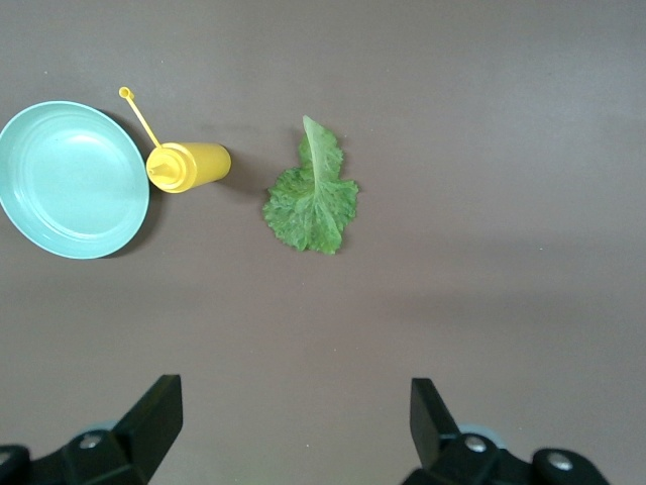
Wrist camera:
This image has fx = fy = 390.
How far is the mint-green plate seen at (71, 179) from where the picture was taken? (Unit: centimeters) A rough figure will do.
approx. 51 cm
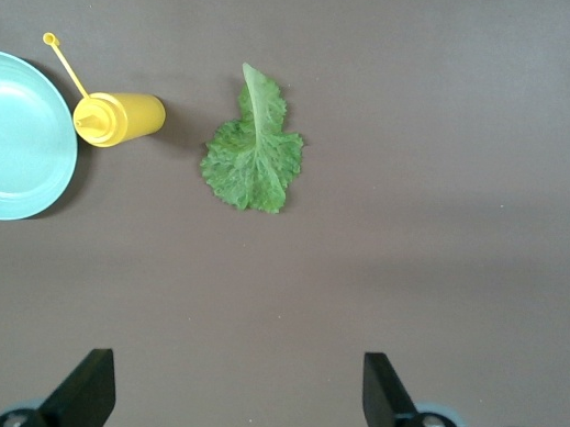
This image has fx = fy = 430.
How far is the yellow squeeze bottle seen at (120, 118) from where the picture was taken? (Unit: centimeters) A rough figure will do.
approx. 37 cm
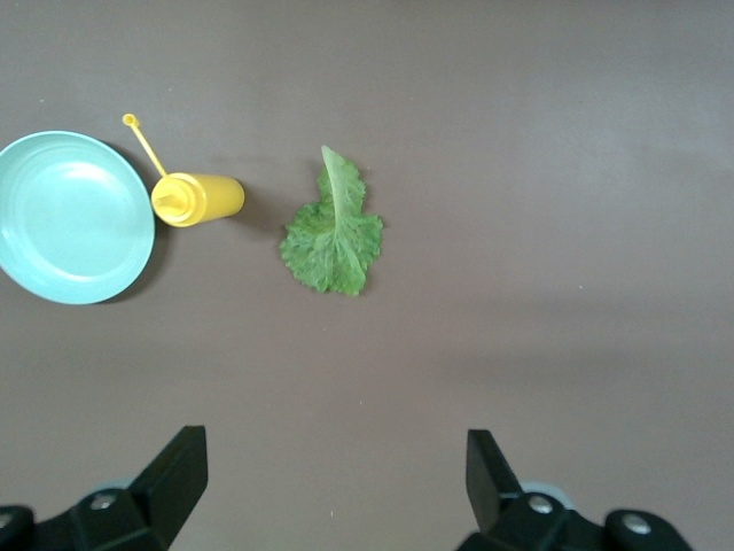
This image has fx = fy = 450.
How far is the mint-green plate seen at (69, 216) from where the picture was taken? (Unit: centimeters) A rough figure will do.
approx. 52 cm
